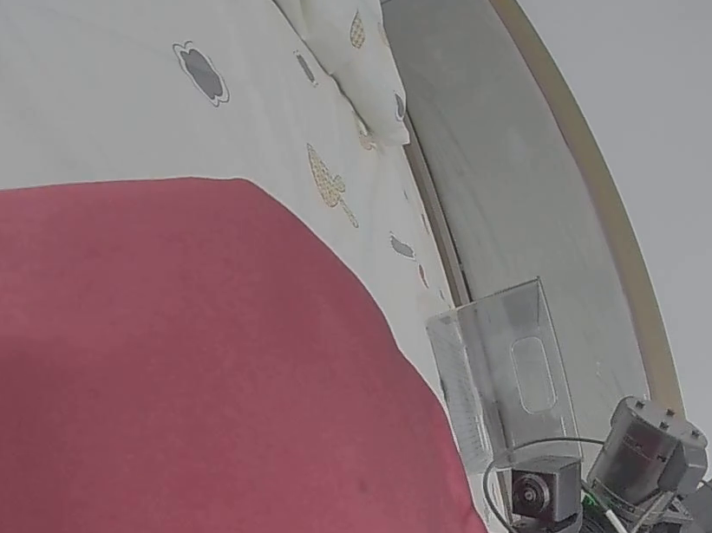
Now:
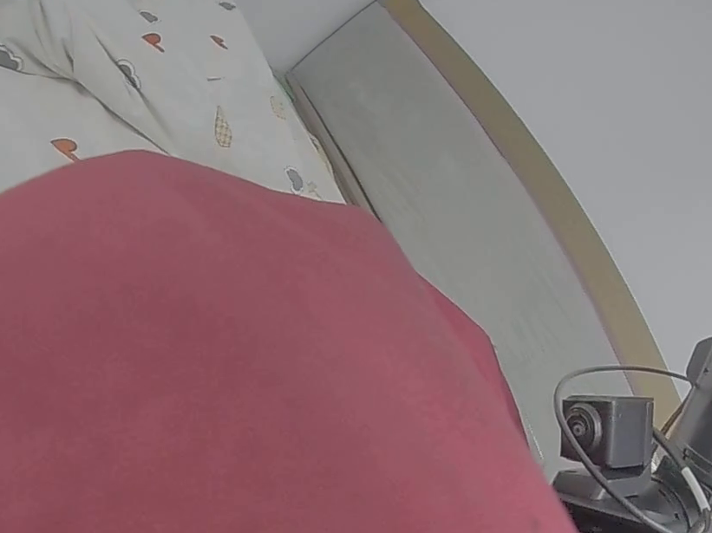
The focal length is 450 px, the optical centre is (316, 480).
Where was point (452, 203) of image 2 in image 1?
[512, 178]
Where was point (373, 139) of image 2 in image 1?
[441, 99]
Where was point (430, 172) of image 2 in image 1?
[495, 143]
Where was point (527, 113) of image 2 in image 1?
[591, 114]
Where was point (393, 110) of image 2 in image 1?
[467, 76]
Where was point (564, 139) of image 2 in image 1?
[621, 148]
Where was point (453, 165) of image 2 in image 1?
[519, 142]
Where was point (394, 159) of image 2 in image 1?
[459, 123]
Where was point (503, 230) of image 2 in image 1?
[558, 215]
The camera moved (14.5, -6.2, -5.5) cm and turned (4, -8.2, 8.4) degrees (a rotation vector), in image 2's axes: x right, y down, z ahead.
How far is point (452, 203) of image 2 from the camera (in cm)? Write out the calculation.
Same point in image 1: (512, 178)
Lens distortion: too large to triangulate
Depth ≈ 82.7 cm
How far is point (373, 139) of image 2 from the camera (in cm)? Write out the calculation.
Same point in image 1: (441, 99)
Lens distortion: too large to triangulate
Depth ≈ 89.5 cm
